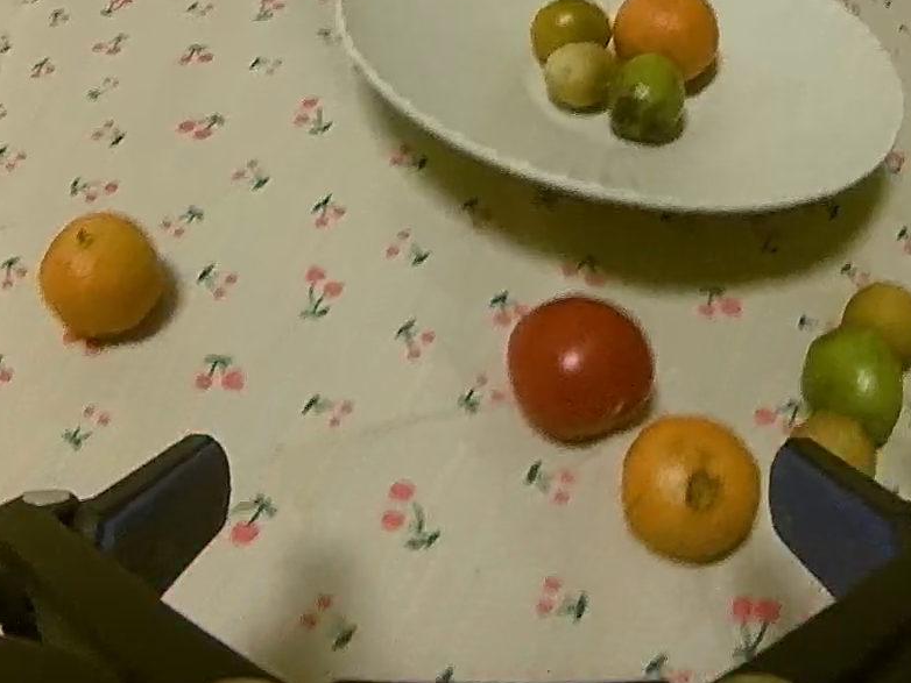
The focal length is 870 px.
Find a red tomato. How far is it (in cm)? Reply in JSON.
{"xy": [578, 369], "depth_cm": 21.0}
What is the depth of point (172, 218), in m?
0.27
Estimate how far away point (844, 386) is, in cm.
22.4
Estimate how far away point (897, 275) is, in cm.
28.1
